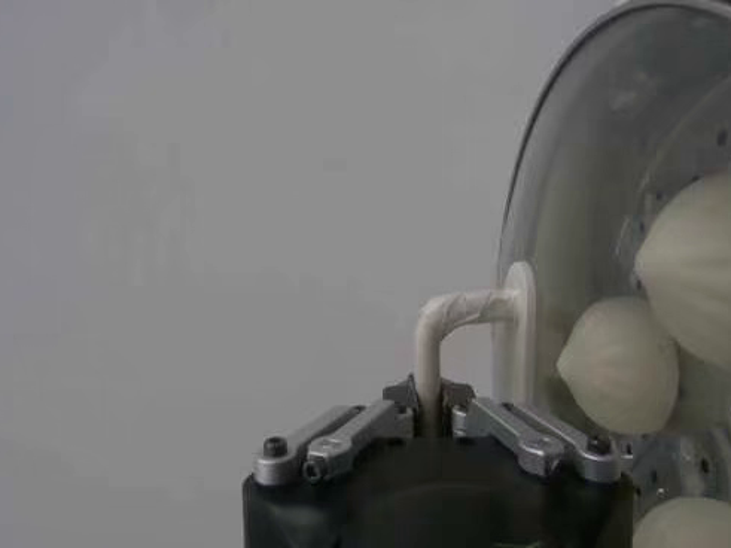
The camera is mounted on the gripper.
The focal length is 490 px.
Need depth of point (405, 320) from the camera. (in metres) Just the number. 0.532
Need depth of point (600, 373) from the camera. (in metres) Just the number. 0.249
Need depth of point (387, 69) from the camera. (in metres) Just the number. 0.527
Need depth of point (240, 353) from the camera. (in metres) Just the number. 0.528
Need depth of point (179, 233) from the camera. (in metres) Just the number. 0.523
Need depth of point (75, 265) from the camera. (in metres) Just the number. 0.519
